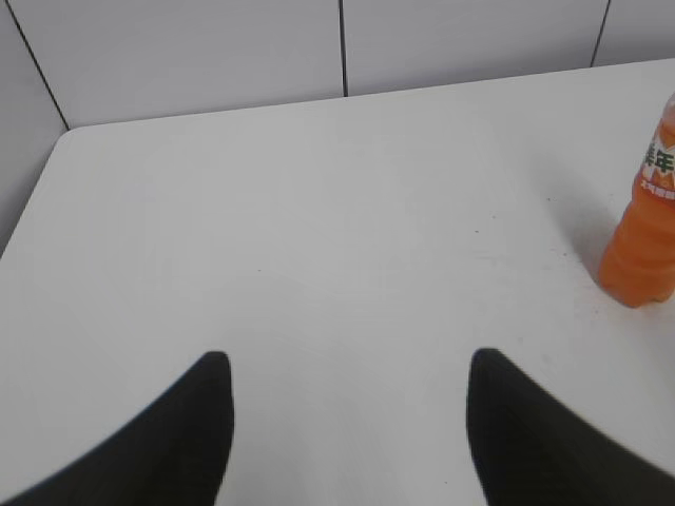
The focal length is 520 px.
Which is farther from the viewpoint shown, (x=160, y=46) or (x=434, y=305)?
(x=160, y=46)

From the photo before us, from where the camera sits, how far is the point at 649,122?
64.1 centimetres

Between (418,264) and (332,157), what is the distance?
0.653ft

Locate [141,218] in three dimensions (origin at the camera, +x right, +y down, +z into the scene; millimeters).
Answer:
(-212, -19, 565)

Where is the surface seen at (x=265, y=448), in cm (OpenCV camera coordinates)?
(-5.1, 15.0, 36.8)

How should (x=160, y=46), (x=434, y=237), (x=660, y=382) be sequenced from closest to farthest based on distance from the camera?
(x=660, y=382)
(x=434, y=237)
(x=160, y=46)

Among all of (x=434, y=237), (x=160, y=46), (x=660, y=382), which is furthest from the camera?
(x=160, y=46)

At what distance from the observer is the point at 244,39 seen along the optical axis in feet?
2.172

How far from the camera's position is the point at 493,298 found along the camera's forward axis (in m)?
0.455

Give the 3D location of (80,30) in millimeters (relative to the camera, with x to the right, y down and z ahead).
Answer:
(-314, -252, 640)

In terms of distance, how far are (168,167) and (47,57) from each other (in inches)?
8.45

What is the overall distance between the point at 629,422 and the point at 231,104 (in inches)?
23.18

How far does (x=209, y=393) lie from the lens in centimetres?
10.2

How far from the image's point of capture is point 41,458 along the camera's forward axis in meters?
0.373

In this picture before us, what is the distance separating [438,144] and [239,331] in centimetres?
33.9

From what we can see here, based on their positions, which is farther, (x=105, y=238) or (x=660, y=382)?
(x=105, y=238)

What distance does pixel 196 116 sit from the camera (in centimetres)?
71.8

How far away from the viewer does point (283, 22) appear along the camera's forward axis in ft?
2.140

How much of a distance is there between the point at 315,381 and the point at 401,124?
0.382 meters

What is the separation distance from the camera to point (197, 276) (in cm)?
49.5

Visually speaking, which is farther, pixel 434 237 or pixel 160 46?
pixel 160 46

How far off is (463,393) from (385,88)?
0.473 meters

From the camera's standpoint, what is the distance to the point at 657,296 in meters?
0.440
